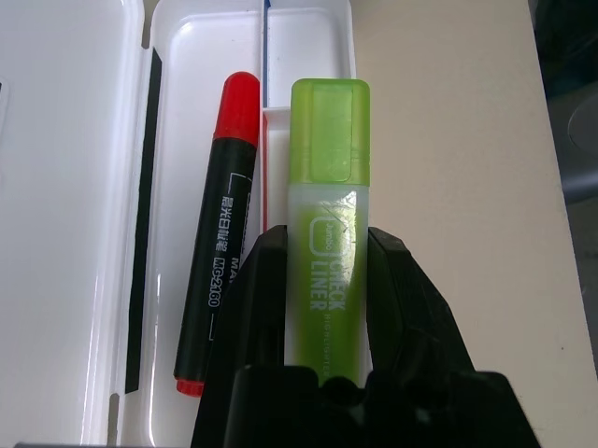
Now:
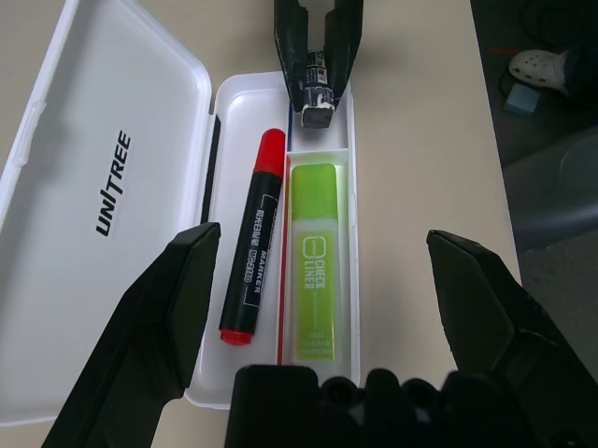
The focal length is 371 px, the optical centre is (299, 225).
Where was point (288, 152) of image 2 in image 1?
[264, 108]
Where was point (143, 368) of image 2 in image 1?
on the gripper
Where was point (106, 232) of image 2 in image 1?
out of view
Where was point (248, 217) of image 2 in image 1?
[209, 209]
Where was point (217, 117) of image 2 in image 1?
[155, 53]
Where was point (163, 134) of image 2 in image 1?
[68, 78]
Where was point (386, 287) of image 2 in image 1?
hidden
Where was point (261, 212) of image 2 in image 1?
[228, 200]
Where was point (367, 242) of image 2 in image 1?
hidden
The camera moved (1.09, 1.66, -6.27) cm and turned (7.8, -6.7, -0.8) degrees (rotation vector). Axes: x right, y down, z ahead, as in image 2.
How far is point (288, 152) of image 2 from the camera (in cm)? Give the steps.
Match in image 1: (264, 108)
Lens distortion: small
Without the rotation = (264, 108) rotated by (-7.8, 6.7, 0.8) degrees = (309, 162)
Disparity in x = 309 − 288 = 21 px
Pixels from centre = 309 − 299 = 10 px
Depth = (focal length × move right − pixels from centre × move ahead) ÷ disparity = (371 × 1.09 − 10 × (-6.27)) ÷ 21 = (404.39 − (-62.7)) ÷ 21 = 467.09 ÷ 21 = 22.2 cm
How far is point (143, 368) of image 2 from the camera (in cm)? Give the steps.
Match in image 1: it moves with the camera, so can't triangulate
Depth ≈ 7.7 cm
